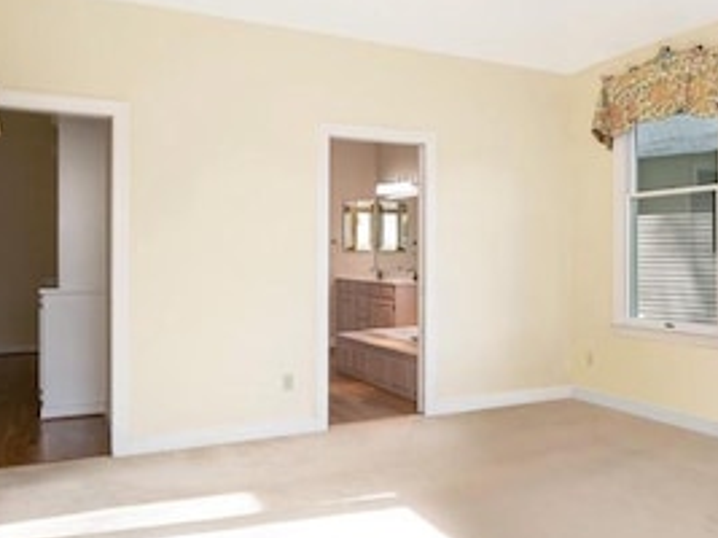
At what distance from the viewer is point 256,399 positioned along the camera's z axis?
4.79 meters

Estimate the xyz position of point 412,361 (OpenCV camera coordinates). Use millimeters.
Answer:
(483, 776, 5912)

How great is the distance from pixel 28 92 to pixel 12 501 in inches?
86.4

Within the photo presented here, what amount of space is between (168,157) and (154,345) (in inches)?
45.0

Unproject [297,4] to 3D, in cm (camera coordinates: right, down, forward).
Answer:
(-36, -173, 485)

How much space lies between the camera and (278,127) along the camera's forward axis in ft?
15.9

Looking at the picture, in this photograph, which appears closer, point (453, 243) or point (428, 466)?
point (428, 466)

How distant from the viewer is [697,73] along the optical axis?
14.4ft

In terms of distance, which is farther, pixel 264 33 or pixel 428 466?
pixel 264 33

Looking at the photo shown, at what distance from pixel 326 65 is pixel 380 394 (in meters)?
2.80

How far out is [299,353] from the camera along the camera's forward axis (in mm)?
4888

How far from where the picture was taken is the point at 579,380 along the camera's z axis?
5.72 metres

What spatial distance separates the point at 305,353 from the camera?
489 centimetres

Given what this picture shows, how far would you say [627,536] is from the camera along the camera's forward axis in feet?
9.46

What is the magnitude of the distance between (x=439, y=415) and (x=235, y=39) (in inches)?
116

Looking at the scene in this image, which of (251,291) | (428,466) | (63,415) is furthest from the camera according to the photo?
(63,415)

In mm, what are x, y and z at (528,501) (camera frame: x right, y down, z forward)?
(837, 1132, 3363)

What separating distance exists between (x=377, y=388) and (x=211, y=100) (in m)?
3.01

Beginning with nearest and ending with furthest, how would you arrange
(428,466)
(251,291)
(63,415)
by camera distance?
(428,466), (251,291), (63,415)

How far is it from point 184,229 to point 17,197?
5663 mm

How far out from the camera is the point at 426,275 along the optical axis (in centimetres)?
530

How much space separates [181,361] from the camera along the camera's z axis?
181 inches

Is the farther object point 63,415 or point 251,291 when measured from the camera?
point 63,415
